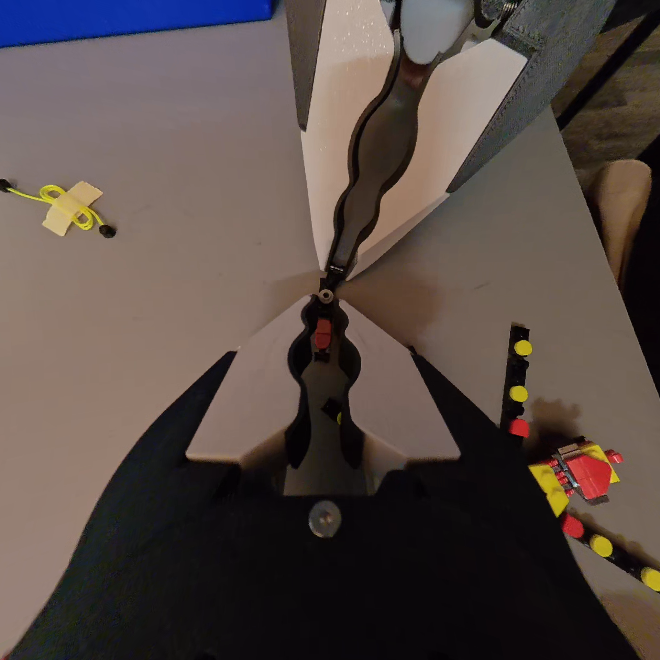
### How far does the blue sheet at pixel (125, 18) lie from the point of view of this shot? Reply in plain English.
Roughly 18 centimeters from the viewpoint.

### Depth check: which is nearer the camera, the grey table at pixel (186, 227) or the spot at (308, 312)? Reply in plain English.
That would be the spot at (308, 312).

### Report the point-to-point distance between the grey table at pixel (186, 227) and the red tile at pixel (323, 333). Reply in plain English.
Approximately 10 centimeters.

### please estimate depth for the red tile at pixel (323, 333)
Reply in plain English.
15 centimeters or so.

